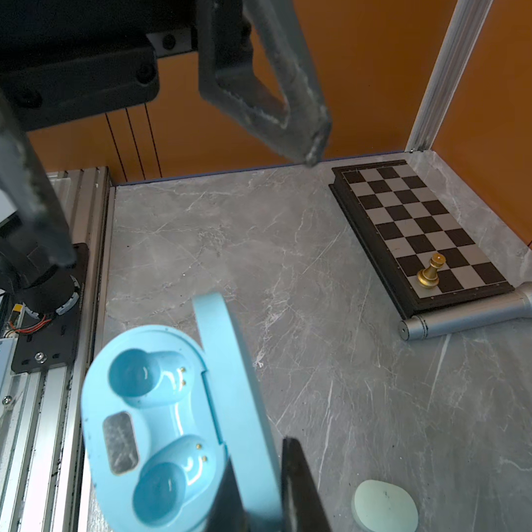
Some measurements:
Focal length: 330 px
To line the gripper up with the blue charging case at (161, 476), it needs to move 2.9cm to the left.
